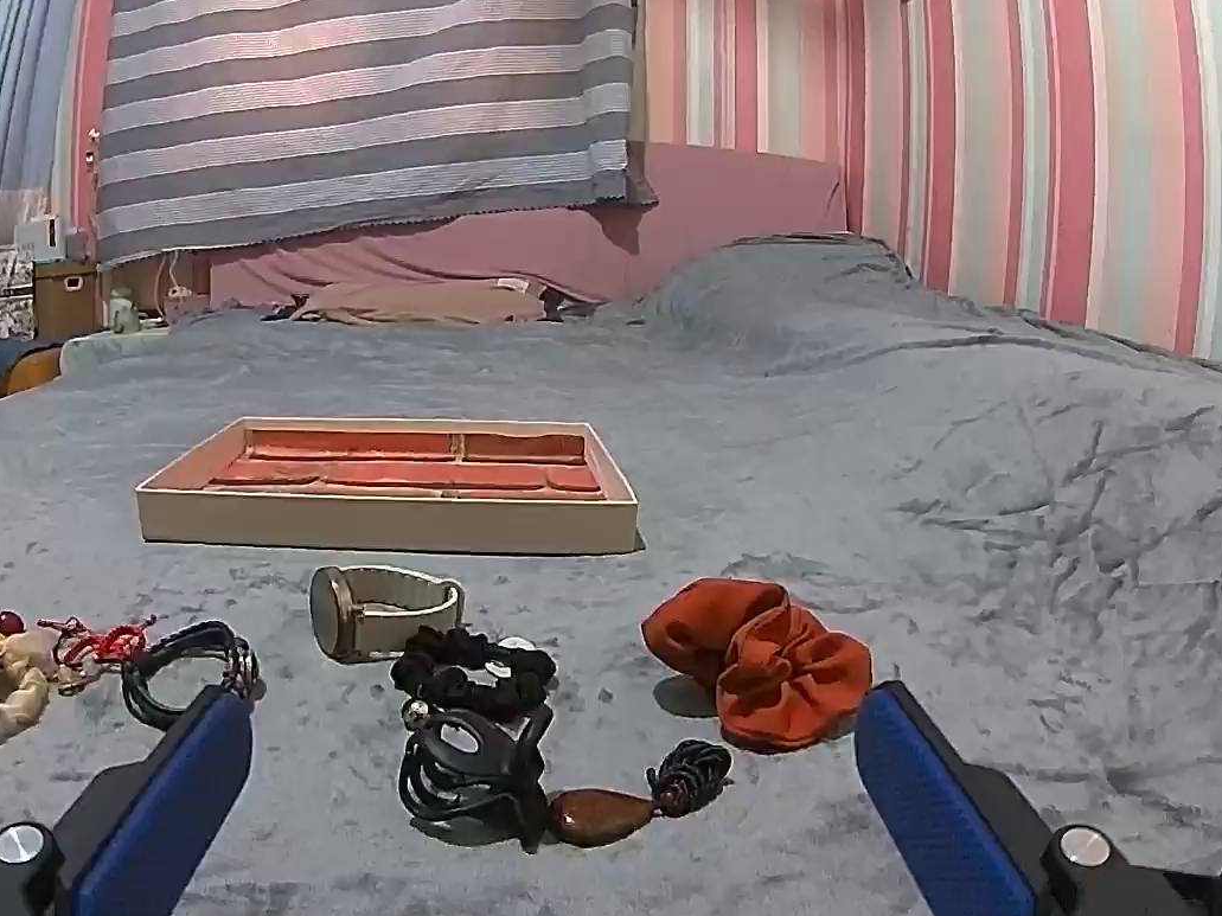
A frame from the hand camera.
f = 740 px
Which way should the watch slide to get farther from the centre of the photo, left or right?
left
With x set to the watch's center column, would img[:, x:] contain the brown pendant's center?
yes
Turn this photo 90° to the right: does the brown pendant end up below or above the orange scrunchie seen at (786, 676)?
above
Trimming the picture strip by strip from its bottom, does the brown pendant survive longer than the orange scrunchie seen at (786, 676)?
no
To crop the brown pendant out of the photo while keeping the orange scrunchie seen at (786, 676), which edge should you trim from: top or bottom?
bottom
